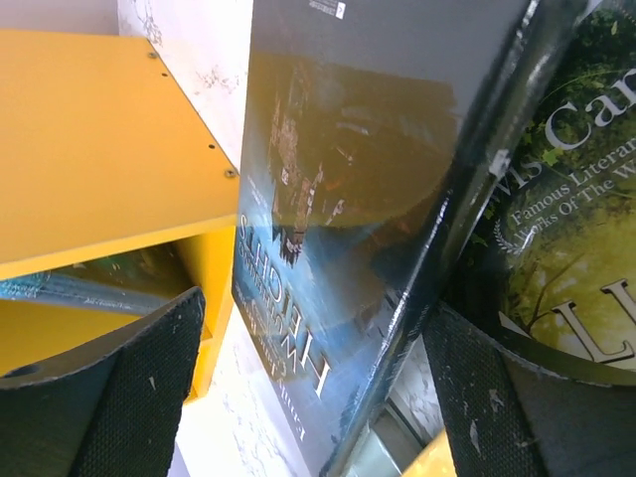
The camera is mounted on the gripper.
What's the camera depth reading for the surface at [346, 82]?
Approximately 11.7 centimeters.
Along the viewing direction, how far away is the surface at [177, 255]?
Approximately 38.5 centimeters.
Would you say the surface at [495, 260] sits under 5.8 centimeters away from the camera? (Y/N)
N.
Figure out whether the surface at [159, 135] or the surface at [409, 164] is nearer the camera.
The surface at [409, 164].
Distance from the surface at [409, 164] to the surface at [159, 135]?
Approximately 23.2 centimeters.
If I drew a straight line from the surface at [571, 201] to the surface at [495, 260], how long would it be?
Approximately 2.9 centimeters.
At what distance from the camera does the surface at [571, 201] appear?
Approximately 9.9 centimeters.
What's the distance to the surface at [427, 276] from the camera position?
Approximately 10.7 centimeters.
